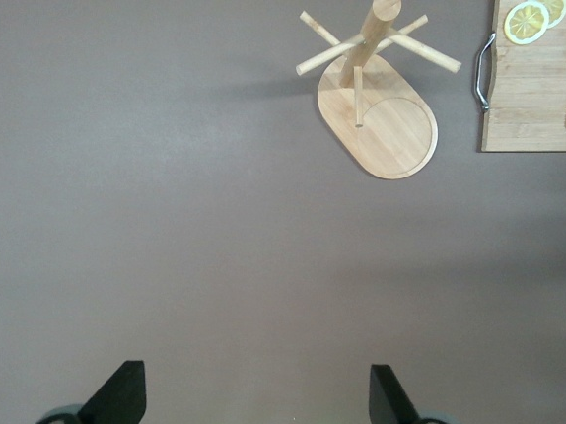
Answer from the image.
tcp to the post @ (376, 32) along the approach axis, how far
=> Along the tool axis, the post @ (376, 32) sits beyond the tool tip by 21 cm.
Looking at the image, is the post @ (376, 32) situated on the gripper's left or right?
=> To bring the tool in line with the post @ (376, 32), nudge it right.
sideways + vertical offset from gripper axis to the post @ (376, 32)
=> Aligning the claw with the post @ (376, 32) in the gripper's frame takes 10 cm right and 24 cm up.
